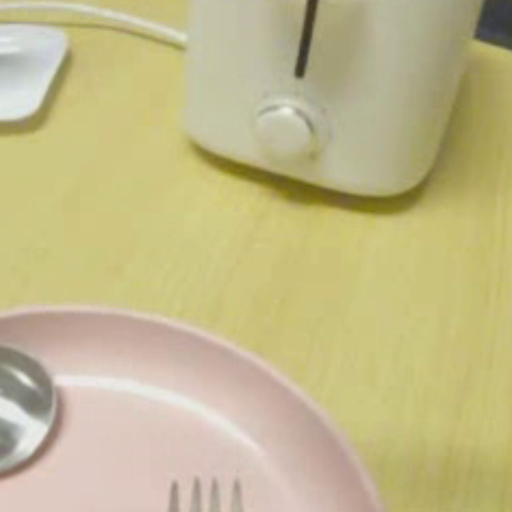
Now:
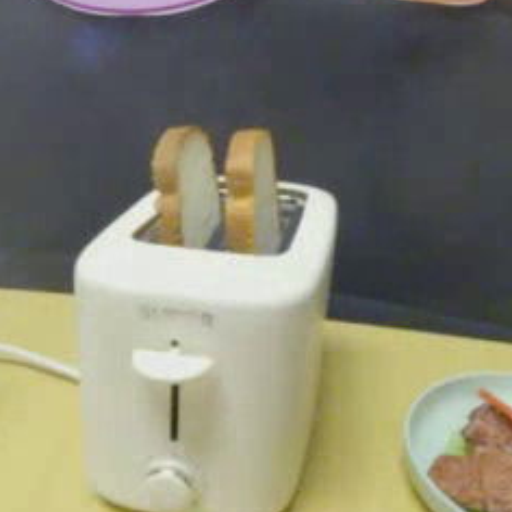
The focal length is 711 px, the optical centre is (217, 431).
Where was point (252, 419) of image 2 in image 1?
[400, 62]
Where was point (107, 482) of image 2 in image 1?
[207, 127]
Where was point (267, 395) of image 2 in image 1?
[421, 39]
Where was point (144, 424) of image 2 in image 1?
[265, 55]
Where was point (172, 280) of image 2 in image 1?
out of view
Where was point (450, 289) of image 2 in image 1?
out of view
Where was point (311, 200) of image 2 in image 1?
out of view
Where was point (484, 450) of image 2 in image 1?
out of view
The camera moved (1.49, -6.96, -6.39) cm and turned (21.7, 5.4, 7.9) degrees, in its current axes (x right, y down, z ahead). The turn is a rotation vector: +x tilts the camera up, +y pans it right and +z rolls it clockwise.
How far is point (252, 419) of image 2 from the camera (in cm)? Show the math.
Match in image 1: (400, 62)
Lens distortion: too large to triangulate
Depth by eye ≈ 37.7 cm
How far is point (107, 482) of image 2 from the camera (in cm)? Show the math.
Match in image 1: (207, 127)
Lens distortion: too large to triangulate
Depth by eye ≈ 43.3 cm
